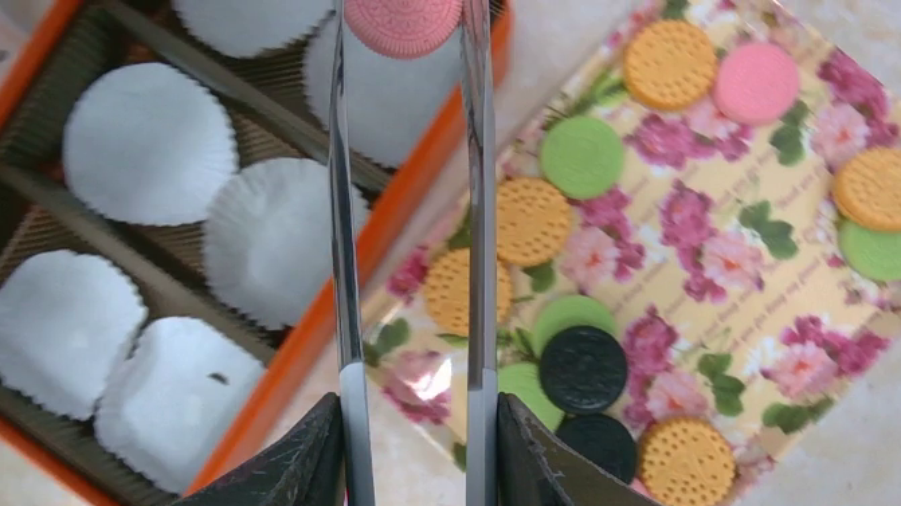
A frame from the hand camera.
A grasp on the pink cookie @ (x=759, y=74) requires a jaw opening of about 44 mm.
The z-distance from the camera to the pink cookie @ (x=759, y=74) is 310 mm.
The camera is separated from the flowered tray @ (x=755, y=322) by 311 mm.
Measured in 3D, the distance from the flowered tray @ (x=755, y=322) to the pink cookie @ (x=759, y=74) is 134 mm.
